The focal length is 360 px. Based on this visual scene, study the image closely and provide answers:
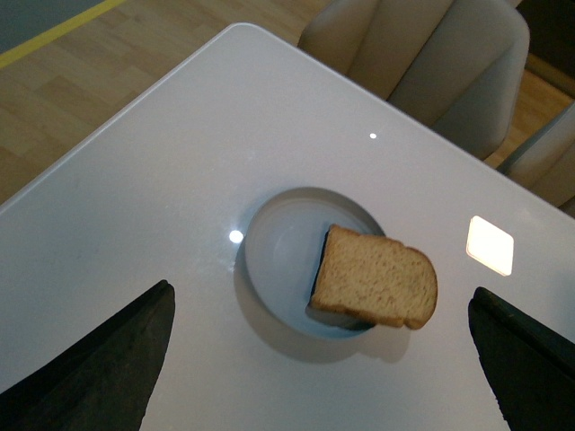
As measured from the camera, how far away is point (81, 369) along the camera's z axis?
0.216 feet

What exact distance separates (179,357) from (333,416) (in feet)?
0.553

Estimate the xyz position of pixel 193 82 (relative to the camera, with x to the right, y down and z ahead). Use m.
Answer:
(-0.146, -0.216, 0.559)

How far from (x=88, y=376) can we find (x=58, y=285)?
1.140 feet

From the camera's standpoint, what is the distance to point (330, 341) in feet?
1.327

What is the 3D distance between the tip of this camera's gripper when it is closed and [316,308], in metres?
0.310

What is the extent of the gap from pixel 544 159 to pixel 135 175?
0.759 m

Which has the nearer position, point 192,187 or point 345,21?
point 192,187

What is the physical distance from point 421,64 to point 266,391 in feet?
2.409

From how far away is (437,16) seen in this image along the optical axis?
726 millimetres

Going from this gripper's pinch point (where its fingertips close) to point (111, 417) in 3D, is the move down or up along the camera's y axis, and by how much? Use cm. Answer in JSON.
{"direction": "down", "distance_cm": 1.9}

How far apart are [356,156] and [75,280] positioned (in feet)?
1.411

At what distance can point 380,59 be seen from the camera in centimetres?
80.3

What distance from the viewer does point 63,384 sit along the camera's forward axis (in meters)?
0.062

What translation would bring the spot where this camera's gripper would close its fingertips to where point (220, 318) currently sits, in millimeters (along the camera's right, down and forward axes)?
(-80, 83, 280)

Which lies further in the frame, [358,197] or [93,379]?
[358,197]

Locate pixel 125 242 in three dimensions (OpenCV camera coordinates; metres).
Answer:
(-0.179, 0.025, 0.395)

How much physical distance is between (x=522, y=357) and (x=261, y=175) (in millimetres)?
441

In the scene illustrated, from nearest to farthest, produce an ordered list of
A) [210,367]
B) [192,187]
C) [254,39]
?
[210,367], [192,187], [254,39]

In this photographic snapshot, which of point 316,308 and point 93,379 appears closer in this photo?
point 93,379

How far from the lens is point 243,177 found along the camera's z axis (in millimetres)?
490

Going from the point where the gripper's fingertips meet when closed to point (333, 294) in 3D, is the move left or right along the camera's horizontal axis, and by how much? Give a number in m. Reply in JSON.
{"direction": "right", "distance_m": 0.043}

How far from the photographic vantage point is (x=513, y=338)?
0.082 m

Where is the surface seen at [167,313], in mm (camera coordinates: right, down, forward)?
(-32, 25, 95)

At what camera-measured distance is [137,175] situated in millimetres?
443

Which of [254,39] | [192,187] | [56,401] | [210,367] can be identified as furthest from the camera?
[254,39]

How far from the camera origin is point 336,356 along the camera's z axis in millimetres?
398
